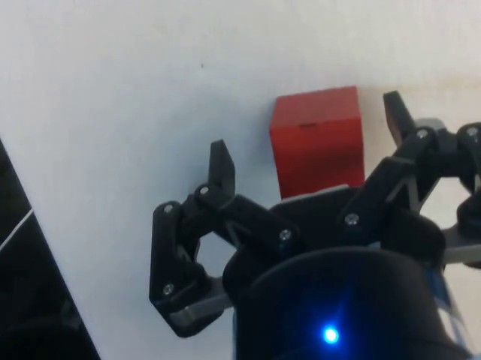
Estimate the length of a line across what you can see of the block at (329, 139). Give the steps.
True size ≈ 4.8 cm
Edge pixels: (272, 149), (362, 134)
Size in pixels = √((362 − 272)² + (149 − 134)²) = 91 px
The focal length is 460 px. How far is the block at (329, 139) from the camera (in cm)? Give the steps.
Depth = focal length × true size ÷ size in pixels = 460 × 4.8 ÷ 91 = 24.3 cm
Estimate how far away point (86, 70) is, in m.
0.300
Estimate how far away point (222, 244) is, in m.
0.356
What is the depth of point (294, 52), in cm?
27.4
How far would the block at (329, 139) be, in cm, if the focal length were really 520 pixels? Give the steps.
Depth = focal length × true size ÷ size in pixels = 520 × 4.8 ÷ 91 = 27.4 cm
